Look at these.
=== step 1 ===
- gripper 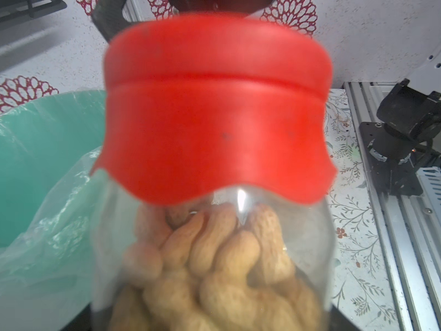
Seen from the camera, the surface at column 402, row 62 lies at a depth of twenty-two inches.
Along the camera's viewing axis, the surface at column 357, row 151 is eighteen inches out.
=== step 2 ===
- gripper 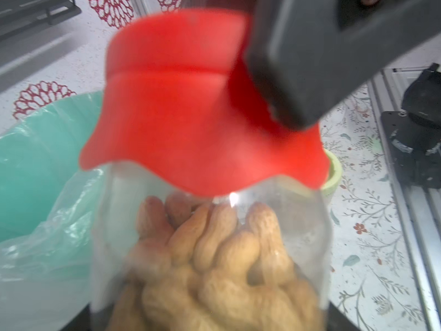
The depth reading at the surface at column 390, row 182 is fifteen inches.
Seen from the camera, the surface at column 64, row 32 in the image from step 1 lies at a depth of nineteen inches.
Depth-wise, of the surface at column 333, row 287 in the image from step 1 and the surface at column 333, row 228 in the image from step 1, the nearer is the surface at column 333, row 287 in the image from step 1.
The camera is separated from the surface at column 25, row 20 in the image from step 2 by thirteen inches.
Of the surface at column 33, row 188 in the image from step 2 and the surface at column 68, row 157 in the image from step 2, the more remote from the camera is the surface at column 68, row 157 in the image from step 2.
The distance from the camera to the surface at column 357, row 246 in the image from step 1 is thirteen inches.
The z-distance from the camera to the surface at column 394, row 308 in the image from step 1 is eleven inches.
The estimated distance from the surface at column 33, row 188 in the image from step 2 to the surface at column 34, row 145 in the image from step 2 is two inches.
